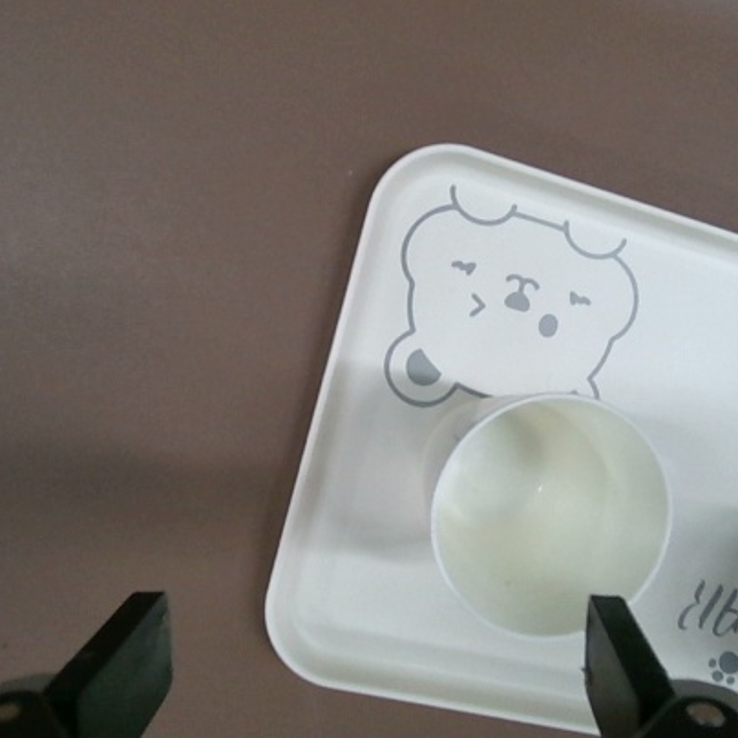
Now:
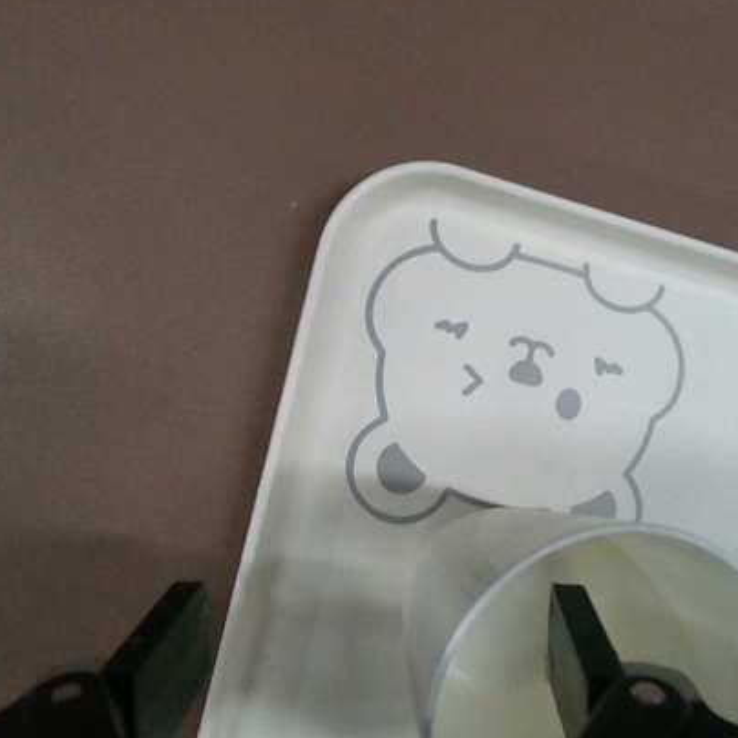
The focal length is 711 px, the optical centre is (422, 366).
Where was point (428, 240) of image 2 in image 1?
[448, 201]
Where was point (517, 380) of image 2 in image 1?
[511, 307]
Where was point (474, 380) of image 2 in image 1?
[478, 305]
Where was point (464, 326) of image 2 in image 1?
[473, 265]
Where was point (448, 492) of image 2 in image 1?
[457, 385]
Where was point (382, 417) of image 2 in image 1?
[411, 330]
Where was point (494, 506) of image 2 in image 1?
[488, 397]
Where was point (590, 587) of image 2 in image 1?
[553, 453]
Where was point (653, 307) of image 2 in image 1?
[616, 255]
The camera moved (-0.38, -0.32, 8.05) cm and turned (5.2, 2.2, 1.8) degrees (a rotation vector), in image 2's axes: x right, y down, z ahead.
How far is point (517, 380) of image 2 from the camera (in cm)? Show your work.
Match in image 1: (511, 307)
Lens distortion: small
With the camera's turn undone = (511, 307) rotated by (-5.2, -2.2, -1.8) degrees = (482, 369)
Shift in x = 482 - 517 = -35 px
Pixels from centre = 482 - 422 = 60 px
Depth = (focal length · move right - pixels from centre · move ahead) / shift = (711 · (-0.38) - 60 · 8.05) / (-35) = (-270.18 - 483) / (-35) = -753.18 / (-35) = 21.5 cm
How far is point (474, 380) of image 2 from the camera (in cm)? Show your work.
Match in image 1: (478, 305)
Lens distortion: small
With the camera's turn undone = (478, 305) rotated by (-5.2, -2.2, -1.8) degrees = (450, 368)
Shift in x = 450 - 474 = -24 px
Pixels from centre = 450 - 422 = 28 px
Depth = (focal length · move right - pixels from centre · move ahead) / shift = (711 · (-0.38) - 28 · 8.05) / (-24) = (-270.18 - 225.4) / (-24) = -495.58 / (-24) = 20.6 cm
